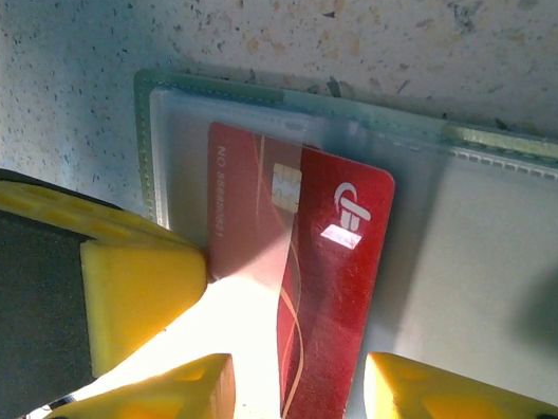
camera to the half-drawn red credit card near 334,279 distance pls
about 3.9 inches
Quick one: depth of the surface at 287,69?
about 4.2 inches
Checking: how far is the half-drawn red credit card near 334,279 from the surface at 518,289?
about 1.6 inches
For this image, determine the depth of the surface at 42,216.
about 4.0 inches
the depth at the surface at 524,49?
about 2.8 inches
